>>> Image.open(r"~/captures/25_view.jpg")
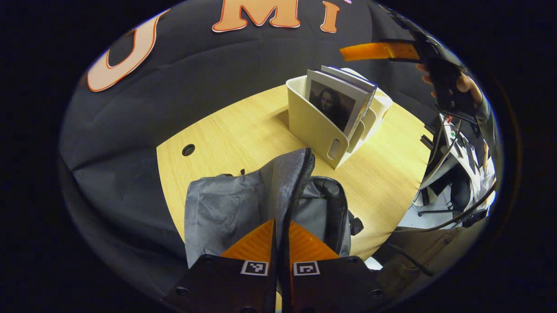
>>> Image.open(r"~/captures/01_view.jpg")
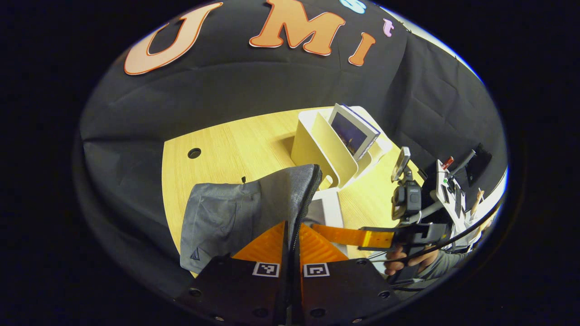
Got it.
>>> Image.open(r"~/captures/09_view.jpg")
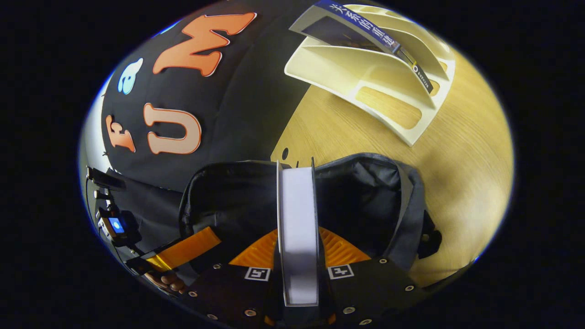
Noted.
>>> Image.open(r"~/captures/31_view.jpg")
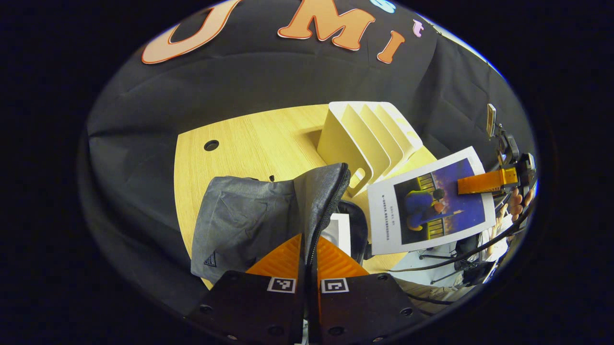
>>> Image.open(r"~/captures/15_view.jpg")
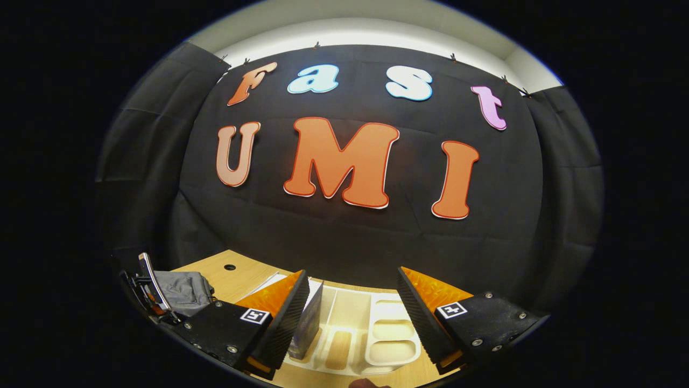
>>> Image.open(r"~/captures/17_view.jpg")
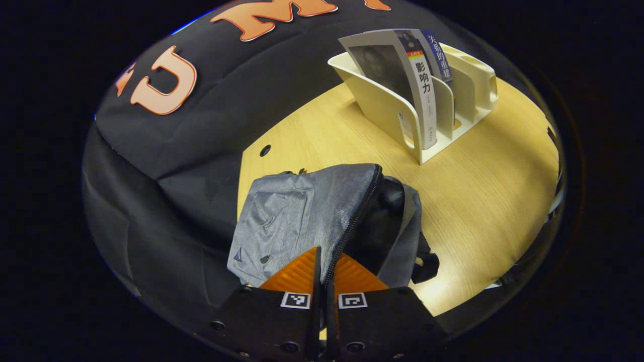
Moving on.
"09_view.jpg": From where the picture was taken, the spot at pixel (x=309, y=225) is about 4.8 in away.
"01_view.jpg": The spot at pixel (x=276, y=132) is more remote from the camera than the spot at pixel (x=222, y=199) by 10.3 in.
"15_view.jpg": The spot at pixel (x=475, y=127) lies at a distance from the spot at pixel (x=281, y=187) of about 29.1 in.
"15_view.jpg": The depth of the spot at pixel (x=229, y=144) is 23.5 in.
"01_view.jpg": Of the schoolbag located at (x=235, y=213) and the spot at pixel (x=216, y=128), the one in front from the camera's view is the schoolbag located at (x=235, y=213).
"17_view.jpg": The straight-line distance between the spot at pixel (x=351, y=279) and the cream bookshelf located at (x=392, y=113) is 10.0 in.
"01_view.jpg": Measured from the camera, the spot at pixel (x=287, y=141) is 23.2 in away.
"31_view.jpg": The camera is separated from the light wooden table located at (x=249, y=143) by 19.4 in.
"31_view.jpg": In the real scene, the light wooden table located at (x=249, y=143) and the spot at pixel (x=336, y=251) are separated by 19.1 in, point to point.
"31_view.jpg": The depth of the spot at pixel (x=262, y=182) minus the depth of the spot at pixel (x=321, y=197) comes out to 9.0 in.
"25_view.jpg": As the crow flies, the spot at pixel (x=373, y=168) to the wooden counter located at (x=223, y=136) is 20.8 in.
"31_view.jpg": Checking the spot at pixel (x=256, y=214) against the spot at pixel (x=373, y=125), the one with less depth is the spot at pixel (x=256, y=214).
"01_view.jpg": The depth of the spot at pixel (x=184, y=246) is 9.1 in.
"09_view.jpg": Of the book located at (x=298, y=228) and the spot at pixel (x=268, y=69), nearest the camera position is the book located at (x=298, y=228).
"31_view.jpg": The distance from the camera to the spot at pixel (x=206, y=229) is 10.5 in.
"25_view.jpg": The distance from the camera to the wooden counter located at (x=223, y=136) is 20.0 in.
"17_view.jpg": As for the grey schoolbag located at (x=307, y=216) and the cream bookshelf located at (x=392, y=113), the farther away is the grey schoolbag.
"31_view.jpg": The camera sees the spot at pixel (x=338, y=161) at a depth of 17.0 in.
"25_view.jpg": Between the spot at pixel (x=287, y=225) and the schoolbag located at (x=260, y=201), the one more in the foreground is the spot at pixel (x=287, y=225).
